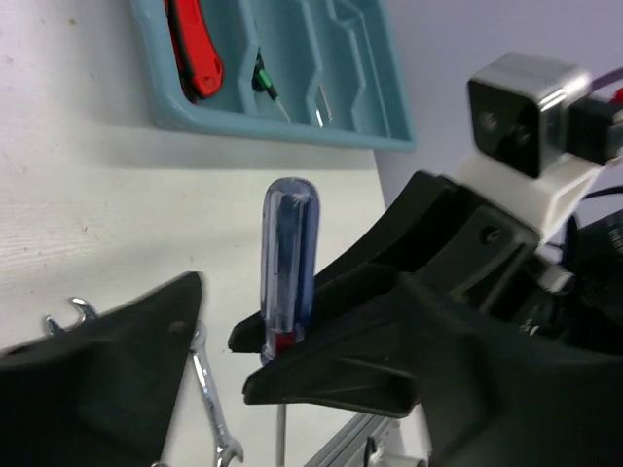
[request] checking depth order, point (605, 438) or point (161, 61) nearer the camera?
[reply] point (605, 438)
[request] Can you tell how far point (466, 324) is from the camera in centimeters? Leave out the unit.
[reply] 9.0
[request] Can you tell how much farther the camera is from point (384, 33) than from point (127, 55) in centimeters? Leave out the unit.
[reply] 31.8
[request] How much is the distance from point (466, 324) to point (80, 251) in centimeters? Leave out the unit.
[reply] 30.1
[request] Estimate depth: point (123, 217). Give it in centimeters. Leave out the unit.
[reply] 32.8
[request] Point (80, 251): less than 70 centimeters from camera?
[reply] Yes.
